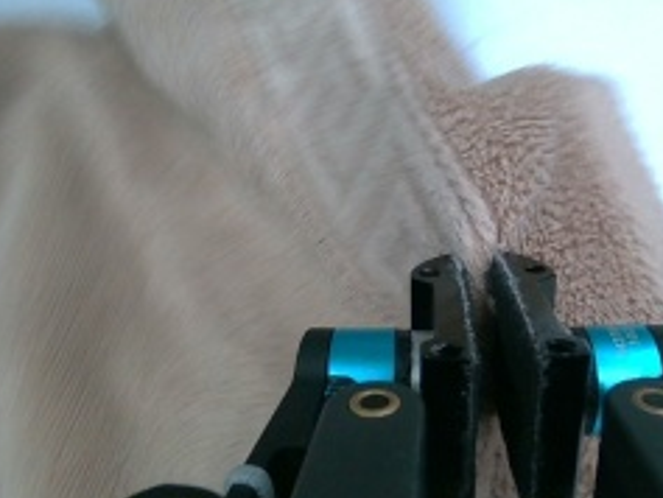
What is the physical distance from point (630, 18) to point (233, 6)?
0.720ft

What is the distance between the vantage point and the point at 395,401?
69 millimetres

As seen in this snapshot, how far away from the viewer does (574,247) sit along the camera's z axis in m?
0.126

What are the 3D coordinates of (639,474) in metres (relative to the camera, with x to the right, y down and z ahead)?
(0.031, 0.023, 0.057)

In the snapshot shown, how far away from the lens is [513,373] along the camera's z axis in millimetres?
86

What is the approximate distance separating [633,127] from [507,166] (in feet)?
0.550

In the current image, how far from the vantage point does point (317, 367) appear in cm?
8.3

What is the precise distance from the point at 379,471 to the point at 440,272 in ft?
0.161

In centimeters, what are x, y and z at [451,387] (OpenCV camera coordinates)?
(1.6, 1.8, 7.7)

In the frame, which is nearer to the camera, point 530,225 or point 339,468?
point 339,468

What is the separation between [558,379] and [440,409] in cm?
1.6

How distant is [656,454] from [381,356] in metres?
0.037

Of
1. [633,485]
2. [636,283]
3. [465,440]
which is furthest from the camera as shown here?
[636,283]

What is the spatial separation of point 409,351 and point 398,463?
25mm

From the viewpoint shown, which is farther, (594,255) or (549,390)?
(594,255)

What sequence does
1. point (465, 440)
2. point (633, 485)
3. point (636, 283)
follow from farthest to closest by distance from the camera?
point (636, 283) → point (465, 440) → point (633, 485)

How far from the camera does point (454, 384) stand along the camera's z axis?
0.077 metres

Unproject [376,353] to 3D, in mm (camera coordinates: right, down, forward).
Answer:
(6, 14, 83)

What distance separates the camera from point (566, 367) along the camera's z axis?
7.3cm

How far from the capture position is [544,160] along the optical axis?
13.4cm

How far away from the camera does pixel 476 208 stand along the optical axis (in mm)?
125

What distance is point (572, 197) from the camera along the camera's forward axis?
5.11 inches

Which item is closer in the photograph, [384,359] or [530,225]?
[384,359]
